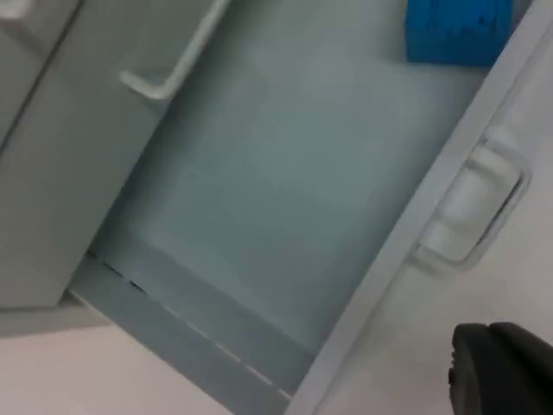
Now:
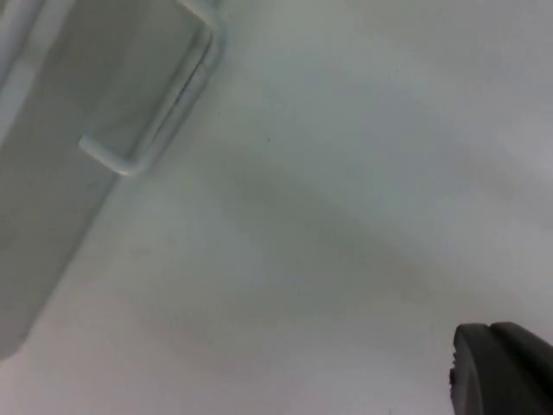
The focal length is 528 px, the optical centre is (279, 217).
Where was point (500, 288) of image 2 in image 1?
[519, 234]
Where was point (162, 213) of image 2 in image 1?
[262, 203]
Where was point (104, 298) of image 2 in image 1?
[219, 270]
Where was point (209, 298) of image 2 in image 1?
[296, 263]
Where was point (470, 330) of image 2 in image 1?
on the gripper
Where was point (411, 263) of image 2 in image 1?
[448, 222]
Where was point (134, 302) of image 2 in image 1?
[240, 271]
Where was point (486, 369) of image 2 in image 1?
on the gripper
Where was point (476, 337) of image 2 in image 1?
on the gripper
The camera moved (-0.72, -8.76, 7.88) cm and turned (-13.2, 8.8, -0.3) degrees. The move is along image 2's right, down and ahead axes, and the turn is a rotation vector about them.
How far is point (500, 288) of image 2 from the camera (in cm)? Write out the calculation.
Same point in image 1: (519, 234)
Lens distortion: small
With the camera's turn undone = (519, 234) rotated by (13.2, -8.8, 0.3) degrees = (430, 114)
Shift in y = 114 - 288 = -174 px
Pixels from centre = 114 - 217 = -103 px
Depth = (focal length * move down - pixels from centre * move ahead) / shift = (528 * (-8.76) - (-103) * 7.88) / (-174) = (-4625.28 - (-811.64)) / (-174) = -3813.64 / (-174) = 21.9 cm
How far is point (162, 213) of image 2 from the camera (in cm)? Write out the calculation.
Same point in image 1: (262, 203)
Lens distortion: small
With the camera's turn undone = (262, 203) rotated by (13.2, -8.8, 0.3) degrees = (178, 76)
Shift in y = 76 - 213 = -137 px
Pixels from centre = 76 - 217 = -141 px
Depth = (focal length * move down - pixels from centre * move ahead) / shift = (528 * (-8.76) - (-141) * 7.88) / (-137) = (-4625.28 - (-1111.08)) / (-137) = -3514.2 / (-137) = 25.7 cm
